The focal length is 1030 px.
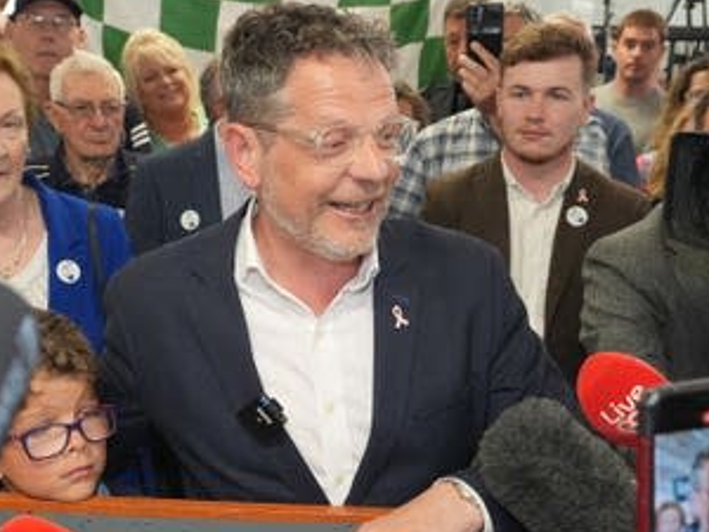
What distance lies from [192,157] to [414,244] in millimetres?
1169

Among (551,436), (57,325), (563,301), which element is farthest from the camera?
(563,301)

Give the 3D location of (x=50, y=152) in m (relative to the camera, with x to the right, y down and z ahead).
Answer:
(-0.92, -0.34, 3.09)

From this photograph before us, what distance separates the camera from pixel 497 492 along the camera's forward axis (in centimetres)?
114

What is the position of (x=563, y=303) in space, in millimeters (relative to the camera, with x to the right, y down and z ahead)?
(480, 89, 2408)

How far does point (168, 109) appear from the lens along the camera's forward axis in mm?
3335

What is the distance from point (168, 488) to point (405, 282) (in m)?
0.54

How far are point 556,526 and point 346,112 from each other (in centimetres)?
66

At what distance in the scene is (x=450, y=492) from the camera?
1.21 metres

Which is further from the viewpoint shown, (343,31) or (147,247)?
(147,247)

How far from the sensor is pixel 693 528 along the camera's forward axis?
74cm

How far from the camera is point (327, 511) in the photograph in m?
1.21

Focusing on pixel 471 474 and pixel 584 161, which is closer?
pixel 471 474

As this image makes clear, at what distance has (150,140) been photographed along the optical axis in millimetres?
3490

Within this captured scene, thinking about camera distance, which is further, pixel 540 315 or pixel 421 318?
pixel 540 315

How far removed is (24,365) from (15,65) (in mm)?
1892

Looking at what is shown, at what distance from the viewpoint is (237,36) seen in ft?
5.15

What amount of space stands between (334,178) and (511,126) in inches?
43.4

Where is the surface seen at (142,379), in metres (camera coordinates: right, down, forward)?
(-0.32, 0.17, 1.51)

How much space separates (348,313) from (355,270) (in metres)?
0.07

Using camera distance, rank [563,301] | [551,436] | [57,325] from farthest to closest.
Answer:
[563,301] > [57,325] > [551,436]

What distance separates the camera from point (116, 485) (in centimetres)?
165

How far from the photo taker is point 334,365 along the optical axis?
1482mm
